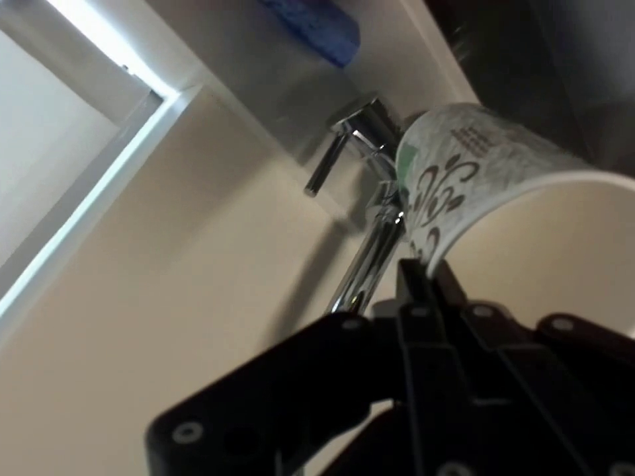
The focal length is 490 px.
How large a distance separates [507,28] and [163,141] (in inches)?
13.95

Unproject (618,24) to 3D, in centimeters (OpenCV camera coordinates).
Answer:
(29.4, -20.8, 46.5)

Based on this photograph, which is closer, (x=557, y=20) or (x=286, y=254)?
(x=286, y=254)

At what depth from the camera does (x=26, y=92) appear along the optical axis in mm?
376

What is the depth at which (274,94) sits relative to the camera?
405 millimetres

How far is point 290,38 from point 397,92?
0.109 m

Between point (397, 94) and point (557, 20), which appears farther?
point (557, 20)

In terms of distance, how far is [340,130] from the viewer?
0.381 meters

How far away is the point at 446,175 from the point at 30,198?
0.358 m

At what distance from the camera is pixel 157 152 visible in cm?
37.2

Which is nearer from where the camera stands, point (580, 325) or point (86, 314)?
point (580, 325)

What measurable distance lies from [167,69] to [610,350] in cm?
38.8

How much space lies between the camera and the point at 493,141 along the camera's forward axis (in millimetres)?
168

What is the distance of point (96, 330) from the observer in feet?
1.164

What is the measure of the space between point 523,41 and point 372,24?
0.200m

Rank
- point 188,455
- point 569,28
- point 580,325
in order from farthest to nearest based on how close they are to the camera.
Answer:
point 569,28, point 580,325, point 188,455

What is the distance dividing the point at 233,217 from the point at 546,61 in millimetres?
380

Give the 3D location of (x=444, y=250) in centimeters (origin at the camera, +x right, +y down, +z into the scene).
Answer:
(3.9, 0.4, 14.7)

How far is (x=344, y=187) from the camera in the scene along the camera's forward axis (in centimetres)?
46.3

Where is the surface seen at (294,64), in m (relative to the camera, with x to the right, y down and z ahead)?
(-0.020, -0.149, 0.417)

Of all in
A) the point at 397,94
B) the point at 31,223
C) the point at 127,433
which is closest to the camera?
the point at 127,433

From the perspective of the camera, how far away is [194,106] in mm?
385

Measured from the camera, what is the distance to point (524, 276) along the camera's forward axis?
0.199m
